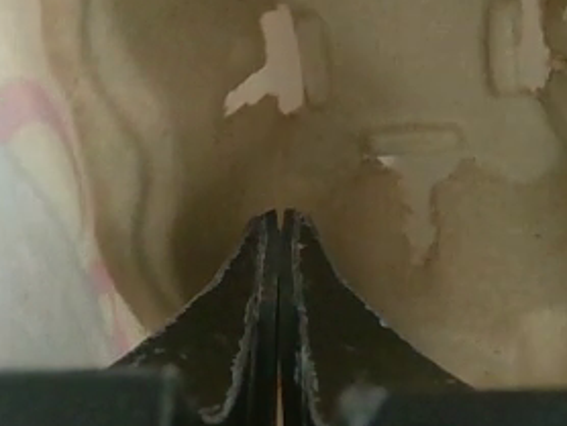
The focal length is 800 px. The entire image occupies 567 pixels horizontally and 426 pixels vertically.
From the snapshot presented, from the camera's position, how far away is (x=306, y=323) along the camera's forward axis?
9.5 centimetres

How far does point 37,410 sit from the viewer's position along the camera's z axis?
34mm

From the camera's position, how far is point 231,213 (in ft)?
0.523

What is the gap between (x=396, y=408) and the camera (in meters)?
0.034

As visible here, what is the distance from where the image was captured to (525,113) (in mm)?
158

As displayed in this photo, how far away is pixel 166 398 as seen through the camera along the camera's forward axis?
37mm

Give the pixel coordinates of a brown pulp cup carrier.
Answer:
(441, 49)
